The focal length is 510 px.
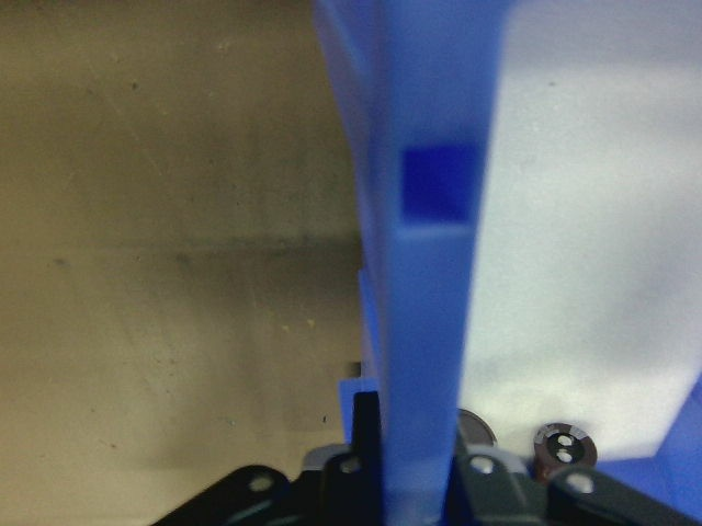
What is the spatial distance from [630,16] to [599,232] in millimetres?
91

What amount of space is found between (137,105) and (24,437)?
0.24 metres

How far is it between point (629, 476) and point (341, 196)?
0.862ft

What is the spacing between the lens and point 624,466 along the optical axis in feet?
1.08

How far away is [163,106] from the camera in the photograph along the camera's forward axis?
0.21 meters

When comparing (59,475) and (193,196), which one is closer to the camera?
(193,196)

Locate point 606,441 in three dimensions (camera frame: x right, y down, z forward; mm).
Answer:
(160, 114, 324)

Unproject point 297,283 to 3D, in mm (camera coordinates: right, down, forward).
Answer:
(-29, 10, 258)

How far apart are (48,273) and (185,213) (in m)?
0.08

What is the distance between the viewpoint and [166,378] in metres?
0.29

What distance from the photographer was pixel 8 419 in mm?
309

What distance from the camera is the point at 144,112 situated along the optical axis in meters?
0.21

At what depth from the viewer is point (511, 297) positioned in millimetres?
250

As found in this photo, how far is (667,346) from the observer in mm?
274

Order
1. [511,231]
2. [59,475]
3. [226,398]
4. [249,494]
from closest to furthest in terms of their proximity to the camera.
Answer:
[249,494]
[511,231]
[226,398]
[59,475]

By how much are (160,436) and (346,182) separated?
8.33 inches

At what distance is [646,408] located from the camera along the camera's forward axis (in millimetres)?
305

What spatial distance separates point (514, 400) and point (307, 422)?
0.13 meters

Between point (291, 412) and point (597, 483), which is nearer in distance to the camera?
point (597, 483)

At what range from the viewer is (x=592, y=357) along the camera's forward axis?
0.28 m

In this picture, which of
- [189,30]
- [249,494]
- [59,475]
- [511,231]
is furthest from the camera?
[59,475]

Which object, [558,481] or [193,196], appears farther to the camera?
[193,196]

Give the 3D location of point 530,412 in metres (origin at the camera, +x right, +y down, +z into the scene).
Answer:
(0.104, 0.089, 0.304)
